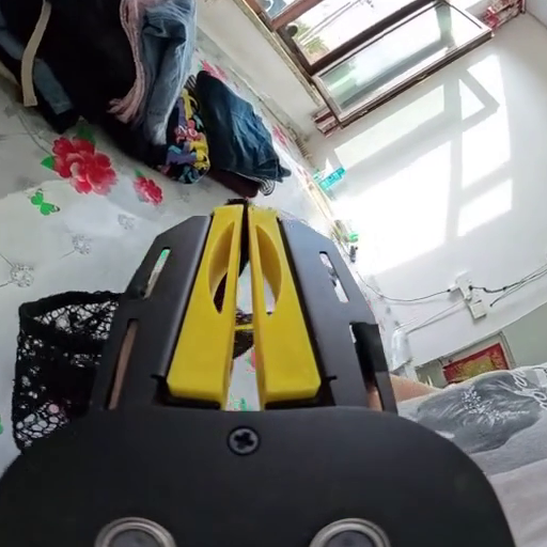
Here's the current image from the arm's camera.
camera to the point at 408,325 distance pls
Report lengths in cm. Estimated at 237.0 centimeters.
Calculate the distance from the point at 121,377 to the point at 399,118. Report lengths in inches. The distance is about 120.0 inches.
